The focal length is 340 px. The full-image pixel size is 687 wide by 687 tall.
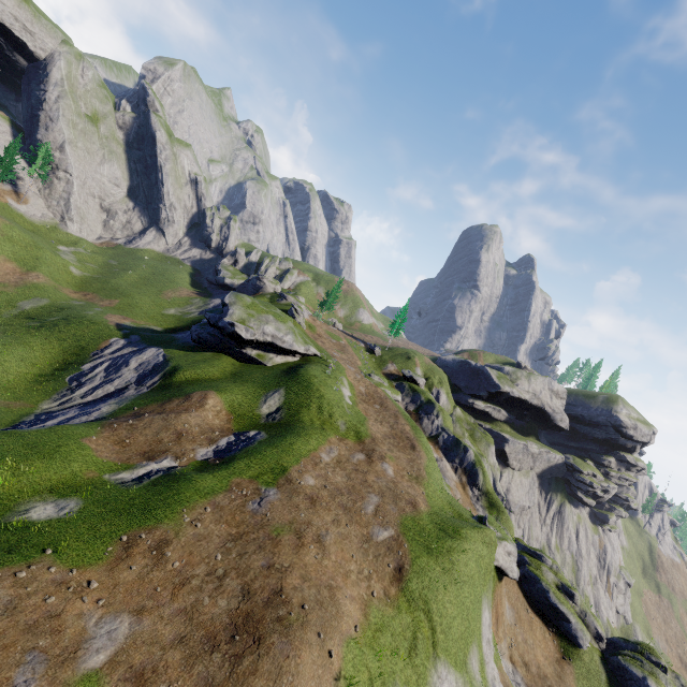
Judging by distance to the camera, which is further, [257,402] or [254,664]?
[257,402]

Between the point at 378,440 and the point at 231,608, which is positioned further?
the point at 378,440

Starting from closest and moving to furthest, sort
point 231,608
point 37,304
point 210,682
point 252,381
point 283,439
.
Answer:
point 210,682, point 231,608, point 283,439, point 252,381, point 37,304

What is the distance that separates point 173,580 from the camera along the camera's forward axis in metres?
15.5

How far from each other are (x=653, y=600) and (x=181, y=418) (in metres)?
103

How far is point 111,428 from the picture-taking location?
25.7m

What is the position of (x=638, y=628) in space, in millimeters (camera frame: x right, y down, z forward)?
(56830, 54967, 66250)

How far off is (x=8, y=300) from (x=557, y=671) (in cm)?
7111

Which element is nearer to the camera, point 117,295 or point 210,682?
point 210,682

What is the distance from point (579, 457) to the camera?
7156 cm

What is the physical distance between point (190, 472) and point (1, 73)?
337 ft

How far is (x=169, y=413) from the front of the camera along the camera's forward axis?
2861 centimetres

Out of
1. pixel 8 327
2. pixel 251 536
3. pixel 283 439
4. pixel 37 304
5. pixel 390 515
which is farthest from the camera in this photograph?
pixel 37 304

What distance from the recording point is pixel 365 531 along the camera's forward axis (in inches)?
882

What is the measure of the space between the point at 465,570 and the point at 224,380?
87.4 ft

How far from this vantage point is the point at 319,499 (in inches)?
914

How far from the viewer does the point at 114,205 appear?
76625 mm

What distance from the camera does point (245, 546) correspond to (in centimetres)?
1811

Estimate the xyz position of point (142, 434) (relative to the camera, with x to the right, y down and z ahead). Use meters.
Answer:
(-15.24, 6.87, 26.02)

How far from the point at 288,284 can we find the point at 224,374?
40703mm

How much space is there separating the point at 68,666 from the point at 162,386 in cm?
2492

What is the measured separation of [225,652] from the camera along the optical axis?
13555 mm

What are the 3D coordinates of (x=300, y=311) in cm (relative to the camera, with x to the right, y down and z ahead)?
(-691, -503, 5456)
